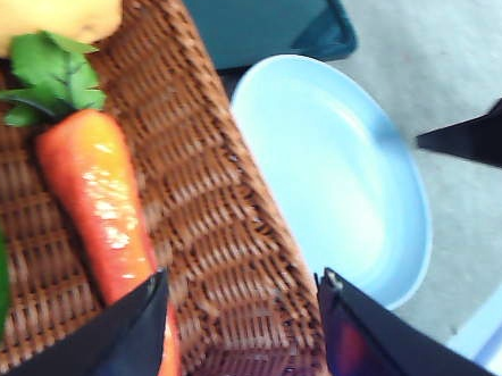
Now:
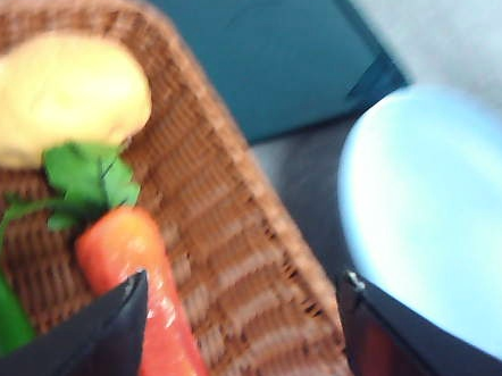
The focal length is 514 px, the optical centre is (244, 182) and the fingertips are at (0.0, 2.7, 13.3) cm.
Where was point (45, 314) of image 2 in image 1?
[1, 206]
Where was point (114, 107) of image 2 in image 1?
[87, 5]
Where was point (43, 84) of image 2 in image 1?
out of view
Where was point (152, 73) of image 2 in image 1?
out of view
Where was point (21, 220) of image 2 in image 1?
out of view
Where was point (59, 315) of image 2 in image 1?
[14, 210]
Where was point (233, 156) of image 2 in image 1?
[199, 77]
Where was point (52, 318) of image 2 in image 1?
[8, 212]
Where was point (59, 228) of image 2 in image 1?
[19, 124]
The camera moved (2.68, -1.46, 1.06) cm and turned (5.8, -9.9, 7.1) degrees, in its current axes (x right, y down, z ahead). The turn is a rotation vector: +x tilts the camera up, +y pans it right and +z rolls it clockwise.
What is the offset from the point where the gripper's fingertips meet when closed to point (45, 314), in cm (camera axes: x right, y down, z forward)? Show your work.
Match in image 1: (1, 206)
Lens distortion: small
With the camera's turn undone = (1, 206) rotated by (-5.8, 9.9, -7.1) degrees = (108, 279)
Shift in x = 108 − 45 = 63 px
Pixels from centre = 108 − 244 = -136 px
Depth = (focal length × move right − pixels from centre × move ahead) ÷ shift = (514 × 2.68 − (-136) × 1.06) ÷ 63 = (1377.52 − (-144.16)) ÷ 63 = 1521.68 ÷ 63 = 24.2 cm
Right of the camera ≈ -9.2 cm
Down from the camera ≈ 6.1 cm
From the fingertips = (right, down, depth) − fingertips = (-9.2, 6.1, 24.2) − (0.0, 2.7, 13.3) = (-9.2, 3.4, 10.9) cm
Between the fingers? no
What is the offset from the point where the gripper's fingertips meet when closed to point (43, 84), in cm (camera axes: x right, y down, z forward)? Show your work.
Match in image 1: out of view, so can't triangulate
Estimated depth ≈ 24.4 cm
Right of the camera = (x − centre x) × depth ÷ focal length = (43 − 244) × 24.4 ÷ 514 = -9.5 cm
Down from the camera = (y − centre y) × depth ÷ focal length = (84 − 182) × 24.4 ÷ 514 = -4.7 cm
From the fingertips = (right, down, depth) − fingertips = (-9.5, -4.7, 24.4) − (0.0, 2.7, 13.3) = (-9.5, -7.4, 11.1) cm
Between the fingers? no
